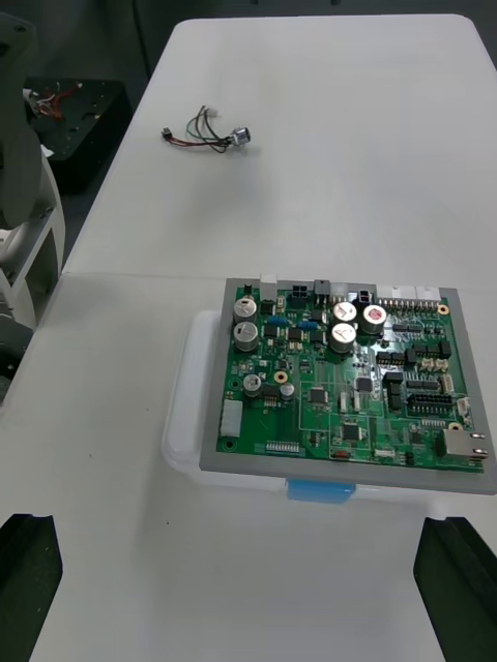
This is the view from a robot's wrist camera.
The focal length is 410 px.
In the real scene, point column 355, row 27 and point column 251, row 557 are separated by 1.152 m, point to point.
Between point column 251, row 557 and point column 355, row 27, the greater distance from the camera belongs to point column 355, row 27.
The image puts point column 344, row 68 at a depth of 0.858 m.
